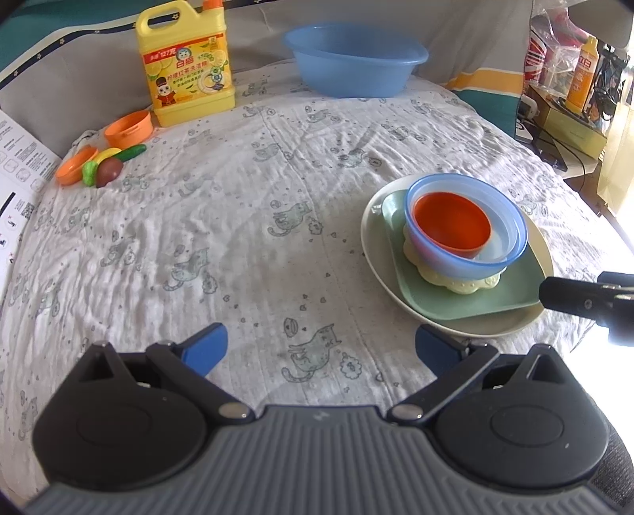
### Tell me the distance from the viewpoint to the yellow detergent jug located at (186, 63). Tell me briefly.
The camera is separated from the yellow detergent jug located at (186, 63) by 14.2 inches.

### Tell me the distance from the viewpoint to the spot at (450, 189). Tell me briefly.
The camera is separated from the spot at (450, 189) by 9.1 inches.

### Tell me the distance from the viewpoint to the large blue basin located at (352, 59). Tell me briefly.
The camera is separated from the large blue basin located at (352, 59) by 14.6 inches.

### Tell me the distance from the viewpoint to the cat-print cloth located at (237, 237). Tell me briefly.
The camera is separated from the cat-print cloth located at (237, 237) by 10.3 inches.

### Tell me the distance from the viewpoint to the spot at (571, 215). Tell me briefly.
The camera is separated from the spot at (571, 215) by 11.2 inches.

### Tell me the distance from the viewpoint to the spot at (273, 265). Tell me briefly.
The camera is separated from the spot at (273, 265) by 9.5 inches.

